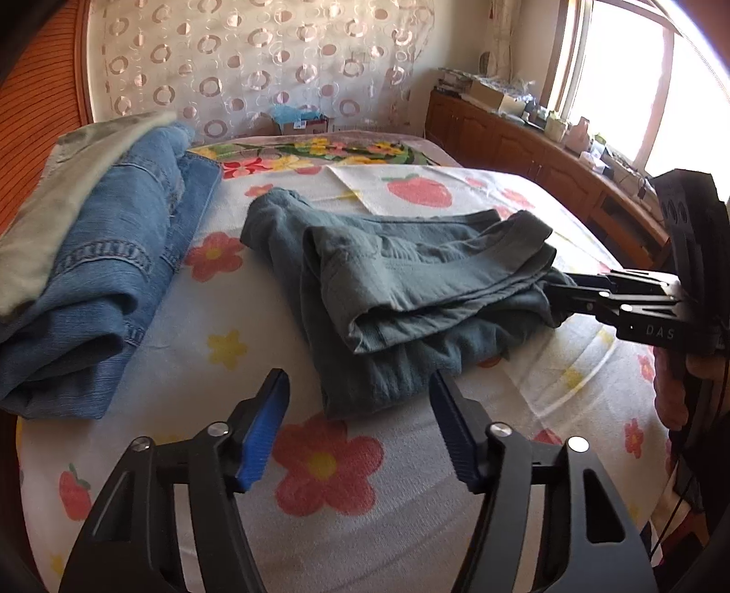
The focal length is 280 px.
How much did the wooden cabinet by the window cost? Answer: I can't tell the cabinet's price from a photo.
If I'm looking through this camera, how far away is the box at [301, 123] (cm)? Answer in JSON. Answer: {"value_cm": 143.5}
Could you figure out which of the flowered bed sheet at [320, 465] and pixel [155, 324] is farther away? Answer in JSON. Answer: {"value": "pixel [155, 324]"}
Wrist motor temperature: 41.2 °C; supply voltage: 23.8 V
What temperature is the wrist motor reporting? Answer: The wrist motor is reporting 41.2 °C.
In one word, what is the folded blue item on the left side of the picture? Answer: Jeans
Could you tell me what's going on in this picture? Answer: A gripper on the right holds the edge of a crumpled grey-green garment on a flower-patterned cloth, with folded clothes to the left and another gripper's jaws in the foreground.
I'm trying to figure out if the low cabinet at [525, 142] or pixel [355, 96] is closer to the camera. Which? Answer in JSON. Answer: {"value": "low cabinet at [525, 142]"}
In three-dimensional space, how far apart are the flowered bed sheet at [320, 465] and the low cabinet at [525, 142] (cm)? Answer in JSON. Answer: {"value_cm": 169.4}
